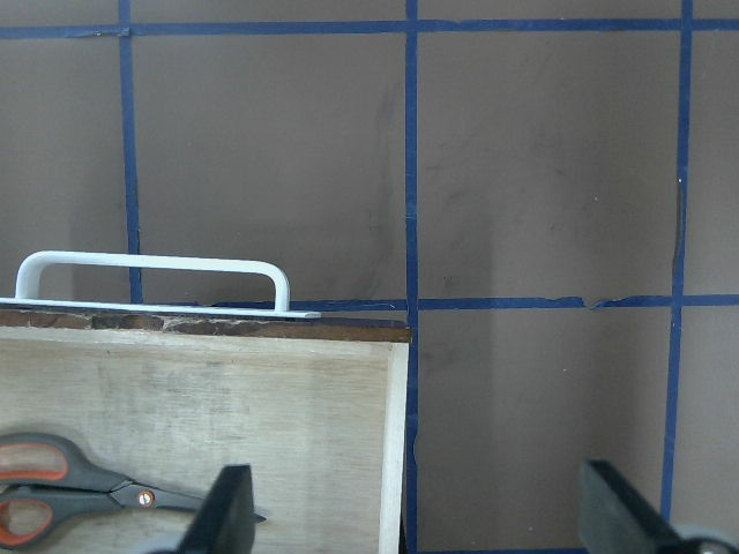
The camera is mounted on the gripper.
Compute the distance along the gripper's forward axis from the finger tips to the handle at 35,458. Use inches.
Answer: 7.0
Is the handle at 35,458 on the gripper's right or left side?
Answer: left
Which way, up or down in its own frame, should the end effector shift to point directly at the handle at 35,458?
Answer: down
